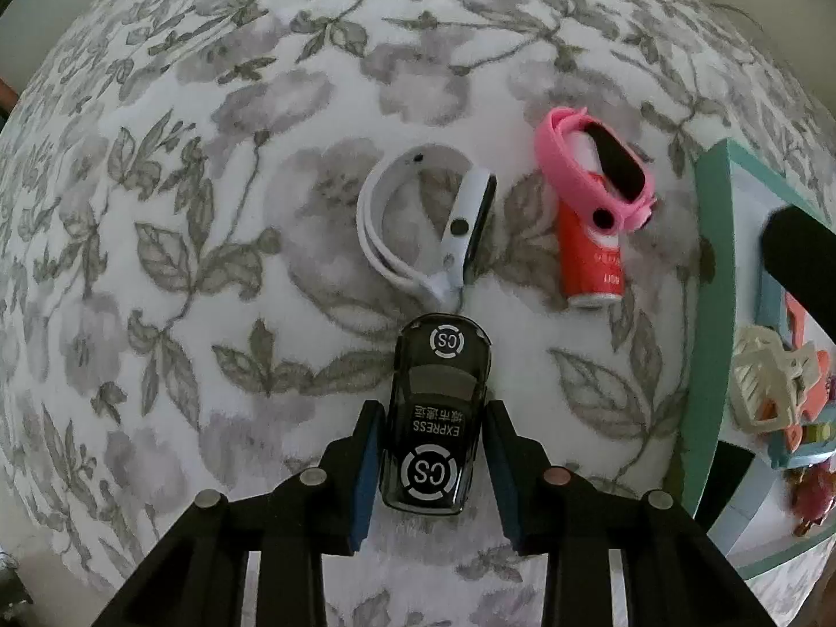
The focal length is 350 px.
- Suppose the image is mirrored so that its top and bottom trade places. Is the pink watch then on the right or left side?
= right
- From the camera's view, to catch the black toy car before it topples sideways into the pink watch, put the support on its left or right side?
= right
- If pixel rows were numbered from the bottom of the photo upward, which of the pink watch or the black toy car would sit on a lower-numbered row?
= the black toy car
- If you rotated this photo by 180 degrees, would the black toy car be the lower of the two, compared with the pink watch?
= no
